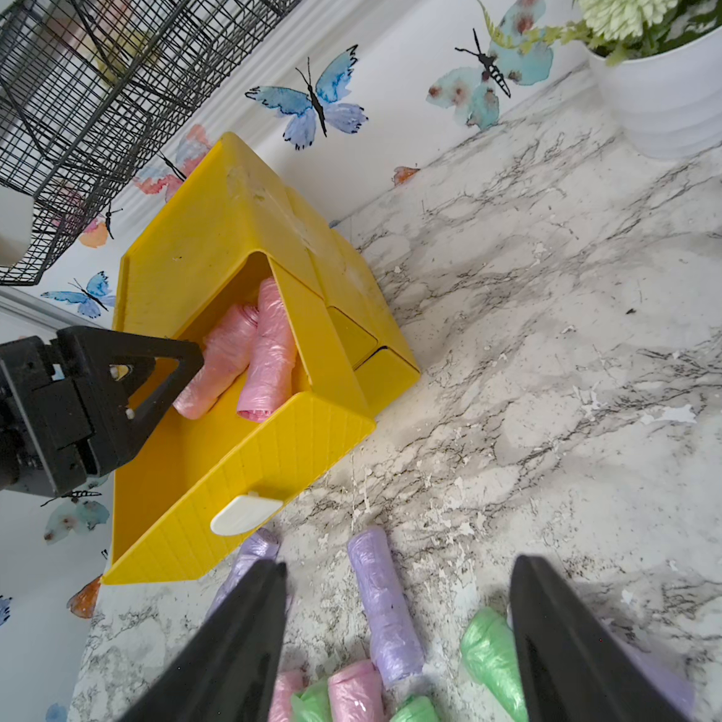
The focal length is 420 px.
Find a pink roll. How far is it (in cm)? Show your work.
Position in the image: (229, 342)
Edges: (194, 419), (247, 305)
Size in pixels = sqrt((247 - 194)^2 + (419 - 305)^2) = 126 px
Real size ≈ 10.3 cm
Distance = focal length * real size / size in pixels = 420 * 10.3 / 126 = 34.3 cm
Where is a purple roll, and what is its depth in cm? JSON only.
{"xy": [398, 653], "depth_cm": 31.6}
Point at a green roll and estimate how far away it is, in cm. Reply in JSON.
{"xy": [489, 640], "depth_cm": 28.4}
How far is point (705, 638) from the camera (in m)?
0.25
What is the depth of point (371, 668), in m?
0.34
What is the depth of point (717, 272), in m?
0.32
